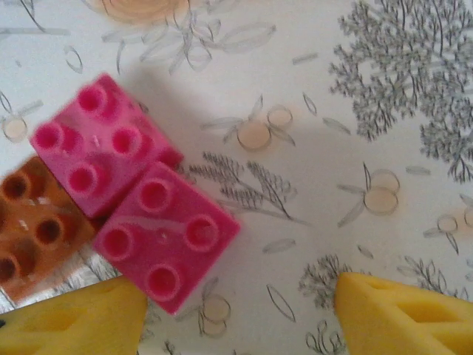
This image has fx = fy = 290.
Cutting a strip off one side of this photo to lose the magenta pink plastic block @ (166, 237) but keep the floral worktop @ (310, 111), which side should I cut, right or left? left
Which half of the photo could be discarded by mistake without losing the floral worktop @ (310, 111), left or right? left
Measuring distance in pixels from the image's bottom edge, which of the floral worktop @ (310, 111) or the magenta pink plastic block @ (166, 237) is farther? the floral worktop
